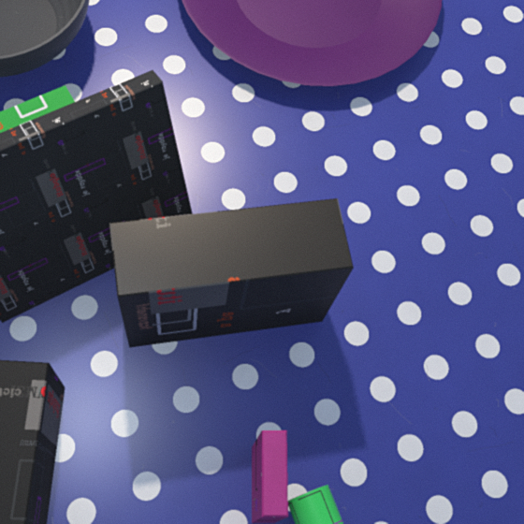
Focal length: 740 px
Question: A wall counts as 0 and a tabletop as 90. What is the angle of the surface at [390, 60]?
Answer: 73 deg

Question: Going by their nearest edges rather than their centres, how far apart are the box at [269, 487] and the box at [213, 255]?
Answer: 7.2 cm

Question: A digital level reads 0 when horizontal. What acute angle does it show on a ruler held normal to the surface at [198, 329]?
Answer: 0 deg

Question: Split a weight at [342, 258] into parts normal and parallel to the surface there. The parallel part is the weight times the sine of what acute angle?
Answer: 0 deg

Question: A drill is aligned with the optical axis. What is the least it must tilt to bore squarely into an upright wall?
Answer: 67 deg

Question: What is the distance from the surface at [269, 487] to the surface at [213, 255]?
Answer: 12.3 cm

